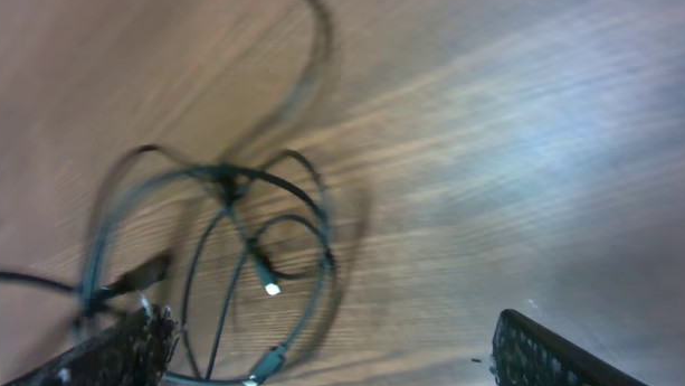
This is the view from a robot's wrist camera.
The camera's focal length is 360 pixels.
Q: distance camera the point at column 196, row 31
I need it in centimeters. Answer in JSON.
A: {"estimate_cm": 34.2}
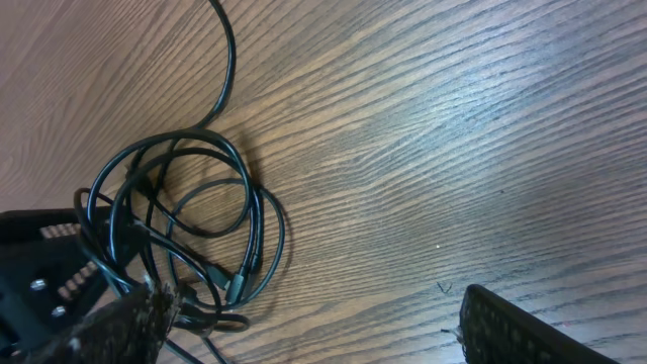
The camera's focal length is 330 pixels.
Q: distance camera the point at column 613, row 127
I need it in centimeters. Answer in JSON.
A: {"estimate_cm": 15.4}
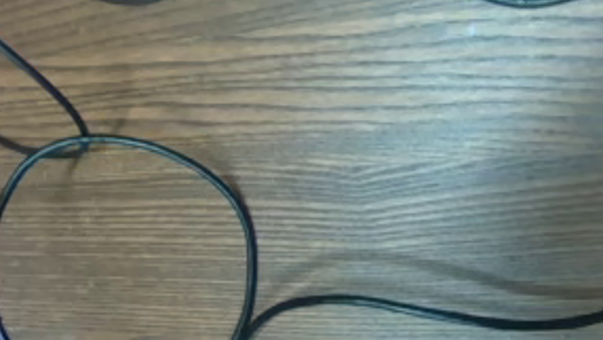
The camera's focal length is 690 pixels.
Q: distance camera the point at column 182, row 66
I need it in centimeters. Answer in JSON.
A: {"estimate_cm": 37.1}
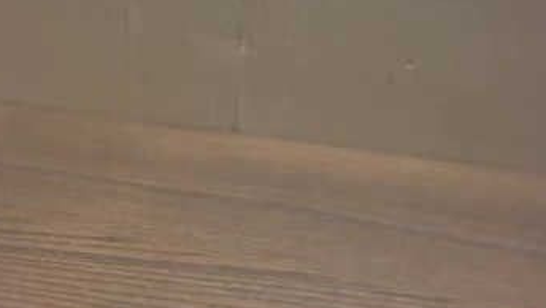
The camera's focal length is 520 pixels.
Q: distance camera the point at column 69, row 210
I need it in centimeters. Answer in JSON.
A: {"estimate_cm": 46.9}
